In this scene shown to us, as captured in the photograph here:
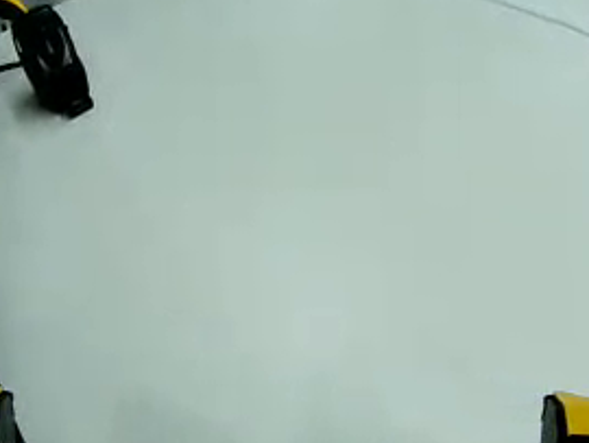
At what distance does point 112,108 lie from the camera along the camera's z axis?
344 millimetres

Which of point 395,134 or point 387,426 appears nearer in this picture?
point 387,426

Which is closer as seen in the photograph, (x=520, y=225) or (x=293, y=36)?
(x=520, y=225)

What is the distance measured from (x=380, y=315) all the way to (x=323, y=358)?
3.4 centimetres

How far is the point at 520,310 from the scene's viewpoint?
0.658 ft

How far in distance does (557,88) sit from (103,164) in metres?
0.353

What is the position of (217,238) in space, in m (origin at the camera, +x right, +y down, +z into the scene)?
(-0.042, 0.010, 0.247)

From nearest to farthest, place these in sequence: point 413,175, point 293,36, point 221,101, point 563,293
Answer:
point 563,293 < point 413,175 < point 221,101 < point 293,36

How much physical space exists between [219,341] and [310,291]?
4.9cm

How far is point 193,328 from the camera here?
0.690ft

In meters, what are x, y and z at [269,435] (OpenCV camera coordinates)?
(-0.009, 0.088, 0.174)

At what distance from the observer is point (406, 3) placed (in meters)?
0.445

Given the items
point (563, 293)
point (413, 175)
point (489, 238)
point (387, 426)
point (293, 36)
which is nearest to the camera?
point (387, 426)

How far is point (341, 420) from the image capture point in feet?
0.581

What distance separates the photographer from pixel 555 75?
335 millimetres

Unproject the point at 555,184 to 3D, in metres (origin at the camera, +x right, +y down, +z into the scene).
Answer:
(0.161, -0.019, 0.252)

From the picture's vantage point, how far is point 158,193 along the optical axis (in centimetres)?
27.4

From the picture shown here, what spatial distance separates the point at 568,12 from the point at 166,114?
0.452 m

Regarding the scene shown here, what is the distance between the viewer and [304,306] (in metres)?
0.215

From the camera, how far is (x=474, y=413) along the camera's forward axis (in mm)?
172

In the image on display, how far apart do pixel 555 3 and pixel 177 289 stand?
51.9 centimetres

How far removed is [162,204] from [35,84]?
0.670ft
